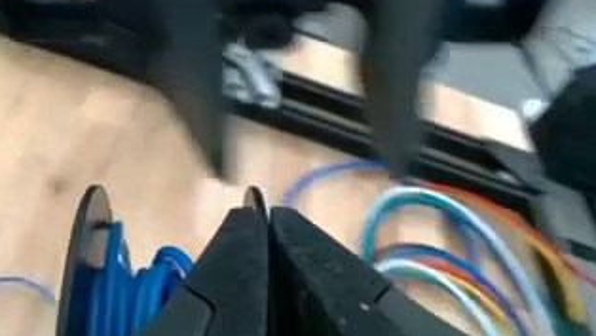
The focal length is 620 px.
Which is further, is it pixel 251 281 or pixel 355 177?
pixel 355 177

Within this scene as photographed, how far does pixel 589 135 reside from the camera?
2106 mm

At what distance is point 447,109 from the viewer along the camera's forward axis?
740mm

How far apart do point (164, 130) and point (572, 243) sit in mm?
1800

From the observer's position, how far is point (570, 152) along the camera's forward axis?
7.076ft

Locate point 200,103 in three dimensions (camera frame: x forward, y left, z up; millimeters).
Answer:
(138, 23, 15)

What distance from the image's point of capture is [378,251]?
0.54 meters

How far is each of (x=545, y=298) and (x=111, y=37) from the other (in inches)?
19.86

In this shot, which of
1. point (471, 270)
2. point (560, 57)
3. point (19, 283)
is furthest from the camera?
point (560, 57)

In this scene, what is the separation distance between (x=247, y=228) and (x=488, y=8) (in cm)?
15.8

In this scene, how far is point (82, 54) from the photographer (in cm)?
55.7

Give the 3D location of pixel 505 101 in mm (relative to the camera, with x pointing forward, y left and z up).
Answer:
(2523, -796, 264)

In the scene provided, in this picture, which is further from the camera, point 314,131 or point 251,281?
point 314,131

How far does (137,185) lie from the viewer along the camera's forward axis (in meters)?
0.49

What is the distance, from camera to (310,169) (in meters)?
0.59

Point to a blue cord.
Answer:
(114, 281)

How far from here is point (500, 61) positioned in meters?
2.75

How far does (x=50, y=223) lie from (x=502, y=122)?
54.5 centimetres
